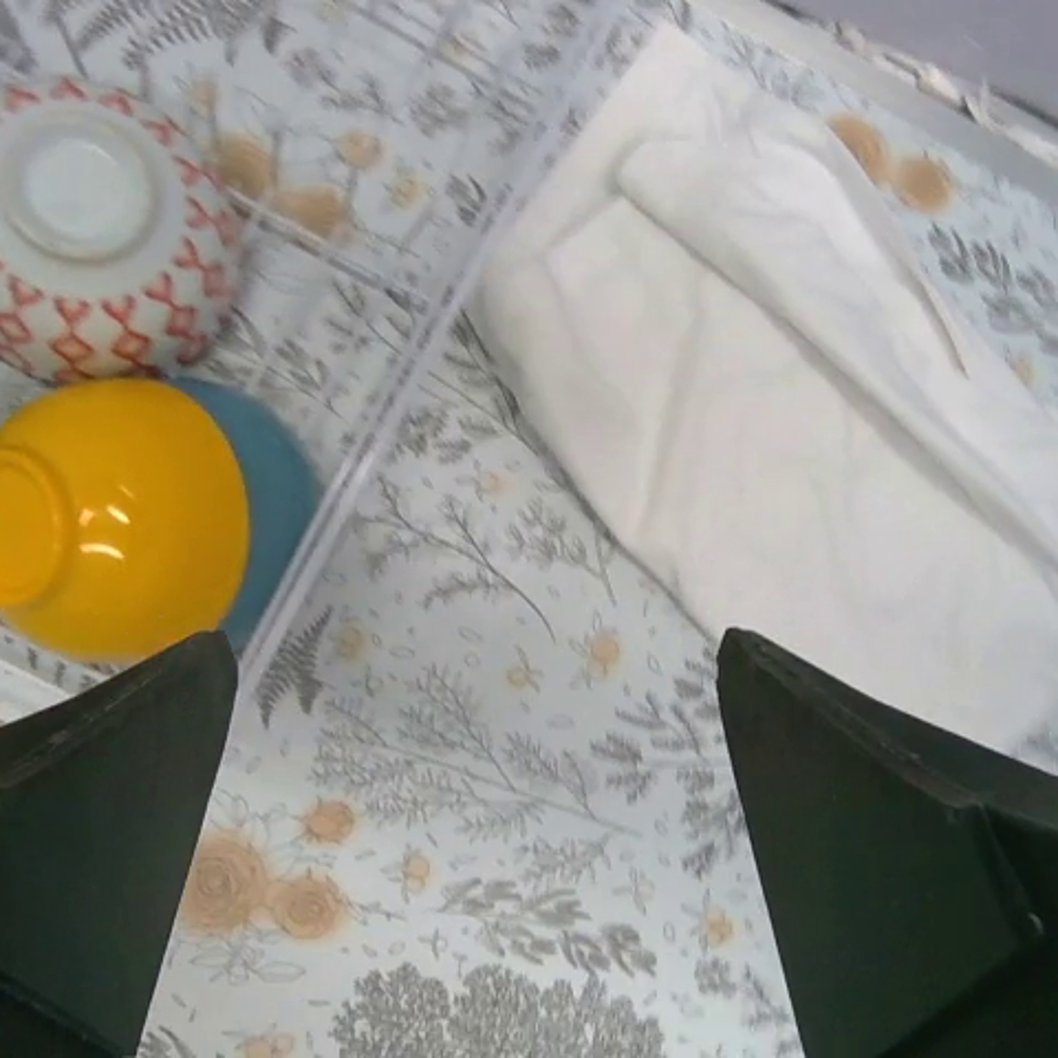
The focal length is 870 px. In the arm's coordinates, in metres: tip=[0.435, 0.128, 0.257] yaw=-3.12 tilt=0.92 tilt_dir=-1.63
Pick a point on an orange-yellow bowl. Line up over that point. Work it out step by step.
Orange-yellow bowl: at (100, 516)
Going straight down, the gripper lands at: (421, 605)
Offset right in the image ≈ -0.110 m
Offset up in the image ≈ 0.032 m
Image right, in the arm's axes = (cos(yaw), sin(yaw)) = (cos(-3.12), sin(-3.12)) = (-1.000, -0.022)
Image up, in the arm's axes = (-sin(yaw), cos(yaw)) = (0.022, -1.000)
Move = offset right · image right + offset up · image up = -0.110 · (-1.000, -0.022) + 0.032 · (0.022, -1.000) = (0.111, -0.030) m
New position = tip + move = (0.435, 0.128) + (0.111, -0.030) = (0.546, 0.098) m
Length of the move = √(0.111² + (-0.030)²) = 0.115 m
Already lined up (within 0.02 m)? 0.115 ≥ 0.02, so no
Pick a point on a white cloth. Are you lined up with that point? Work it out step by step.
White cloth: at (708, 318)
Going straight down, the gripper lands at: (421, 605)
Offset right in the image ≈ 0.128 m
Offset up in the image ≈ 0.129 m
Image right, in the arm's axes = (cos(yaw), sin(yaw)) = (cos(-3.12), sin(-3.12)) = (-1.000, -0.022)
Image up, in the arm's axes = (-sin(yaw), cos(yaw)) = (0.022, -1.000)
Move = offset right · image right + offset up · image up = 0.128 · (-1.000, -0.022) + 0.129 · (0.022, -1.000) = (-0.125, -0.132) m
New position = tip + move = (0.435, 0.128) + (-0.125, -0.132) = (0.310, -0.004) m
Length of the move = √((-0.125)² + (-0.132)²) = 0.182 m
Lined up (within 0.02 m)? 0.182 ≥ 0.02, so no
